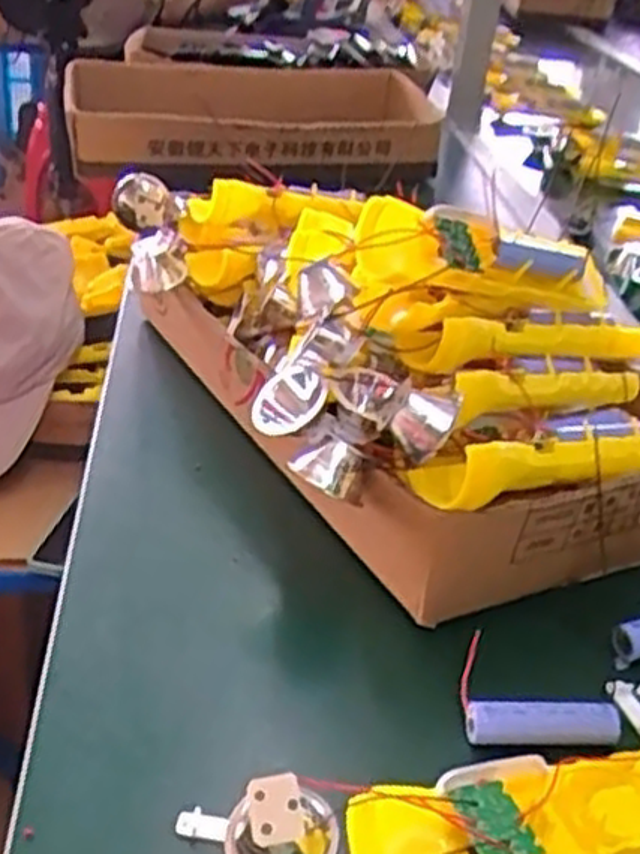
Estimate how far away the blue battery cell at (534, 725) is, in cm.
44.1
